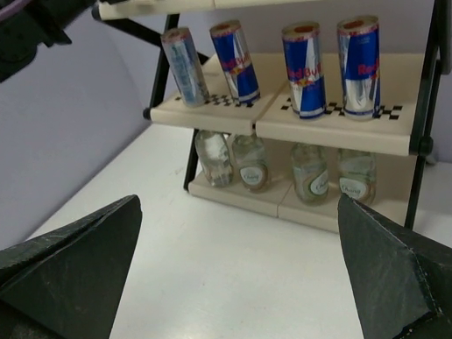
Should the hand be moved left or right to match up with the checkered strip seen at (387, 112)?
right
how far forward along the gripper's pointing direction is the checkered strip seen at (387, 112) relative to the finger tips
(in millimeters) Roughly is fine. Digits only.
290
